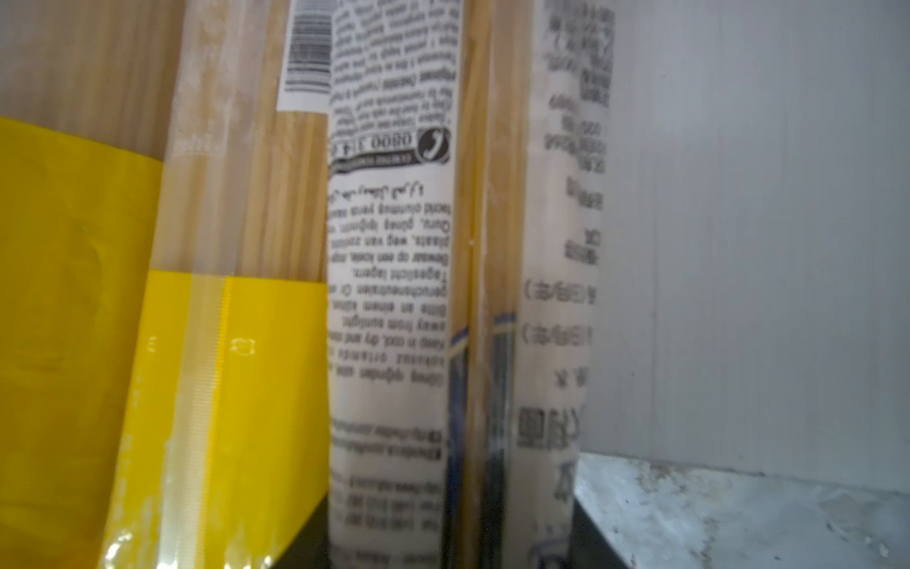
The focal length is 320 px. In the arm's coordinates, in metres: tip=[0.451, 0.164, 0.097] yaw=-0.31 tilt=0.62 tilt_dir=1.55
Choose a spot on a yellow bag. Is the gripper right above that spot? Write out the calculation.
Yellow bag: at (77, 188)
Where the gripper would land: (444, 463)
Offset right in the image ~ -0.109 m
Offset up in the image ~ 0.078 m
Image right, in the arm's axes = (cos(yaw), sin(yaw)) = (cos(-0.31), sin(-0.31)) = (0.952, -0.305)
Image up, in the arm's axes = (-sin(yaw), cos(yaw)) = (0.305, 0.952)
Move = offset right * image right + offset up * image up = -0.109 * (0.952, -0.305) + 0.078 * (0.305, 0.952) = (-0.080, 0.108) m
New position = tip + move = (0.451, 0.164) + (-0.080, 0.108) = (0.371, 0.272) m
Distance to move = sqrt((-0.080)**2 + 0.108**2) = 0.134 m
Lined up (within 0.02 m)? 0.134 >= 0.02, so no
